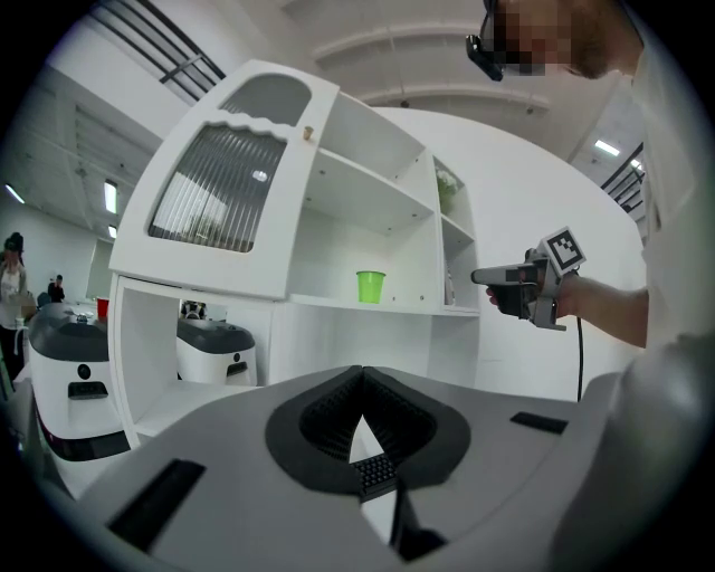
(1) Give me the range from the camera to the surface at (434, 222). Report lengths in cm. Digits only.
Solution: 49.5
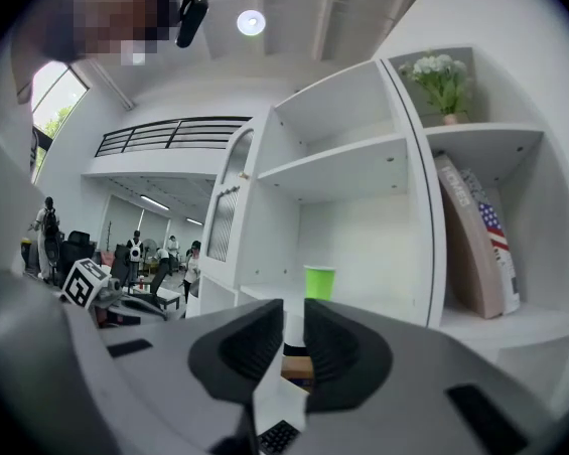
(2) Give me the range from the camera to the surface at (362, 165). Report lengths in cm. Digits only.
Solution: 29.6
